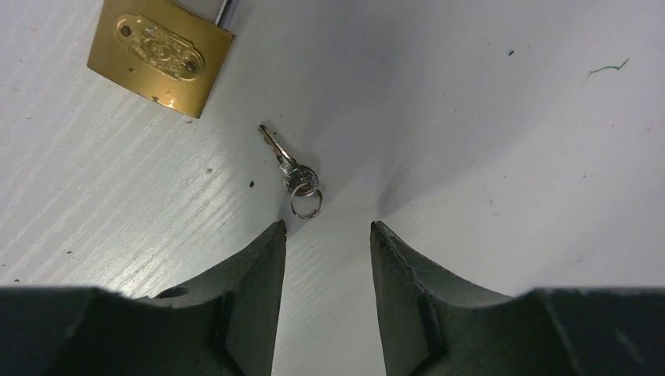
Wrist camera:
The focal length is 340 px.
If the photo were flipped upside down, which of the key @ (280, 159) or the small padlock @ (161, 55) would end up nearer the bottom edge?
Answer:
the small padlock
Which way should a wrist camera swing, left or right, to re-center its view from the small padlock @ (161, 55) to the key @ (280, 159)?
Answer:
right
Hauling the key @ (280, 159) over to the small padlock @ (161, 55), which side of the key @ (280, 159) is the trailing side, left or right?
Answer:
right
